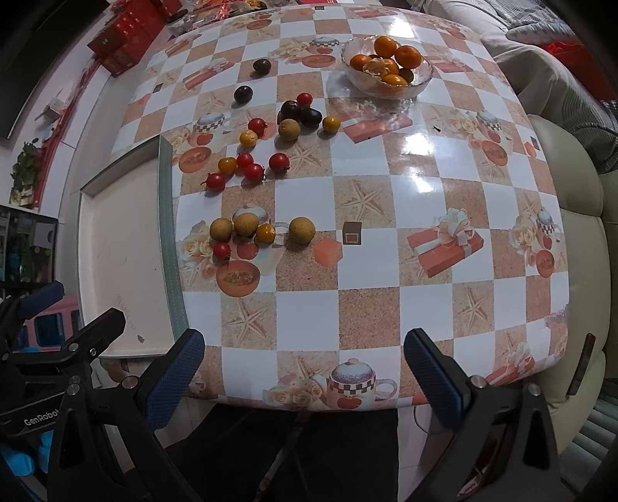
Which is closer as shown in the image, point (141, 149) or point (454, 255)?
point (454, 255)

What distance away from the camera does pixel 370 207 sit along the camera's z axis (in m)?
0.244

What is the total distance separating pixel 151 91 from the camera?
11.96 inches

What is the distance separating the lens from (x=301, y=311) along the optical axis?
0.804 ft

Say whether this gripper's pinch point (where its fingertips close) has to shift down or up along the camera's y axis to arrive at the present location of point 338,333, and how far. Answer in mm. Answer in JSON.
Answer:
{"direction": "down", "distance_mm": 35}

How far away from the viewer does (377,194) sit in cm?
24.3

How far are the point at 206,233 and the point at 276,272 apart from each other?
3.87 inches

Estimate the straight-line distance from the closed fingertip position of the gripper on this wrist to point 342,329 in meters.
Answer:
0.119

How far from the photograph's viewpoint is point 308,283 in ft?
0.810

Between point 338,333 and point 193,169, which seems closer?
point 338,333

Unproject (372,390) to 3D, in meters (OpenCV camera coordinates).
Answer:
(0.074, 0.135, 0.221)

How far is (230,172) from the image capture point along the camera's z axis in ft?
0.843

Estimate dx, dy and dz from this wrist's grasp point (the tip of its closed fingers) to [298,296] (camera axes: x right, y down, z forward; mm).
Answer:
(-6, -3, 118)

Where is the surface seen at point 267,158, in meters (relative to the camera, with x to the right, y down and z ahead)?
(-0.043, -0.126, 0.262)

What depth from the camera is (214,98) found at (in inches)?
11.09

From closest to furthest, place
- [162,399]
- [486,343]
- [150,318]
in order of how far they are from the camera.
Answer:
[162,399] < [486,343] < [150,318]

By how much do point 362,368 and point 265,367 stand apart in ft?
0.339

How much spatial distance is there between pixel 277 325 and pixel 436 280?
0.179m

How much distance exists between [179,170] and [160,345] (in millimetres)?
236

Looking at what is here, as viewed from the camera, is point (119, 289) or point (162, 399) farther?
point (119, 289)

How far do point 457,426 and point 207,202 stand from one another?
0.987ft

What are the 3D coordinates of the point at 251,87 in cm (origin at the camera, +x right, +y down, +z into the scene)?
(-7.7, -26.3, 27.6)

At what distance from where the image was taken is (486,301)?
0.718 feet

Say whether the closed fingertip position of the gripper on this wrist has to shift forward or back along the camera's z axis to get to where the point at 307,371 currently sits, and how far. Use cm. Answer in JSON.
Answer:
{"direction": "forward", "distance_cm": 10.4}

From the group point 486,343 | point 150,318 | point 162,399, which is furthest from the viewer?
point 150,318

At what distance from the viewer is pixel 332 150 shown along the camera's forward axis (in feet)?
0.832

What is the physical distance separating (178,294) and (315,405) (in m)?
0.200
